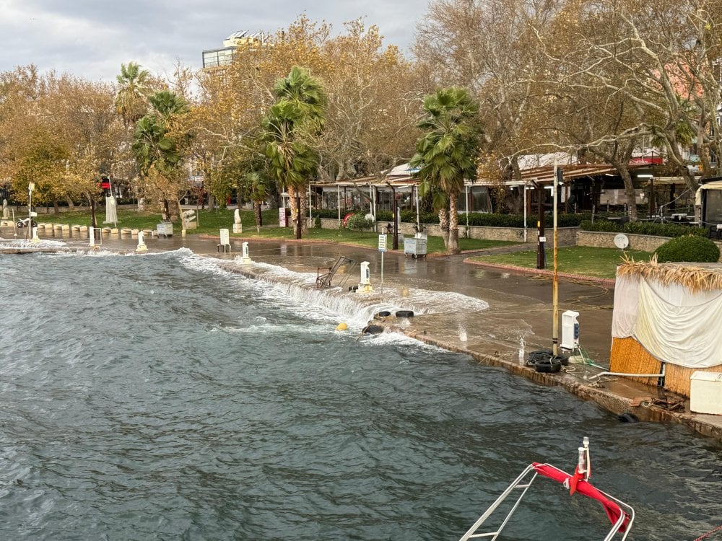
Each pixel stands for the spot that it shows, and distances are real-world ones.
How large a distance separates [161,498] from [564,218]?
33.2 m

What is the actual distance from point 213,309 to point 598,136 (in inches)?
896

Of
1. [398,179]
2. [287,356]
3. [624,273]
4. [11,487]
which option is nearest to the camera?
[11,487]

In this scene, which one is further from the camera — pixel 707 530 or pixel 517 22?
pixel 517 22

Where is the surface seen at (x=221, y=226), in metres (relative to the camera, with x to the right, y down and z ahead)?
(-11.55, -3.61, 59.56)

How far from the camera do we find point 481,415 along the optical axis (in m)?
14.6

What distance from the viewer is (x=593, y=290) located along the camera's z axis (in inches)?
982

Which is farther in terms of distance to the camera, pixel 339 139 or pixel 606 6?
pixel 339 139

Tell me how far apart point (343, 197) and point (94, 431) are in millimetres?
45040

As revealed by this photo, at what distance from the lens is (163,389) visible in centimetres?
1739

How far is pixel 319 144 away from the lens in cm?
4766

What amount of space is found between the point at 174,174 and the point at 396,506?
5194 centimetres

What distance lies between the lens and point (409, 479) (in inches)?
474

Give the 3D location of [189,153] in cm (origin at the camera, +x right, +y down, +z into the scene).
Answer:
(-1463, -1001, 6147)

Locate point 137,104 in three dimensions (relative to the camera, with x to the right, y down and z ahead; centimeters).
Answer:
(-2320, -1720, 7481)

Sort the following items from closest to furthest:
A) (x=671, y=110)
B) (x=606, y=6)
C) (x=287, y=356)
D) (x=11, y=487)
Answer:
1. (x=11, y=487)
2. (x=287, y=356)
3. (x=671, y=110)
4. (x=606, y=6)

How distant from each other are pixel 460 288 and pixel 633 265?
1160 centimetres

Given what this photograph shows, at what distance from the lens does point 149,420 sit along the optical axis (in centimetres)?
1523

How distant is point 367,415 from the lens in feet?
49.0

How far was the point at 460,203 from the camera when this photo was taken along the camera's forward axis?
1925 inches

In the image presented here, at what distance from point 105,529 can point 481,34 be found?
37.1 meters

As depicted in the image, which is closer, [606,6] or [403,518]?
[403,518]

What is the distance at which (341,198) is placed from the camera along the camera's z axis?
58.9m
